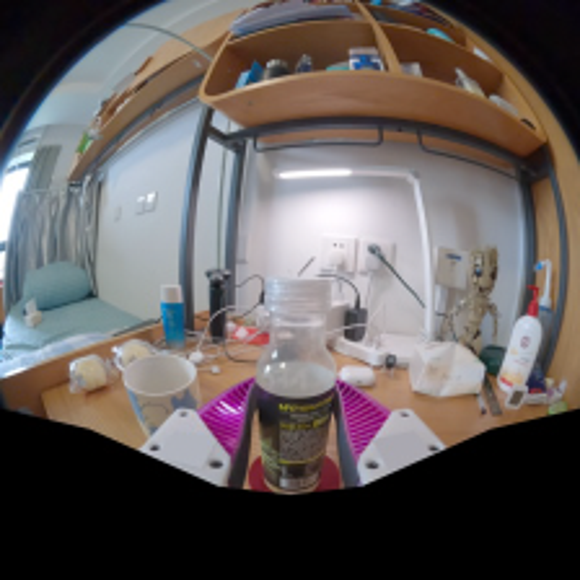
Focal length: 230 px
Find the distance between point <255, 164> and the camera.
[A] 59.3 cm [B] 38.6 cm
A
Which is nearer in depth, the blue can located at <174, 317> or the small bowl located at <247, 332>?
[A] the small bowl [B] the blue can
B
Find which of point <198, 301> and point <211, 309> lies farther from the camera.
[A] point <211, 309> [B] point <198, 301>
B
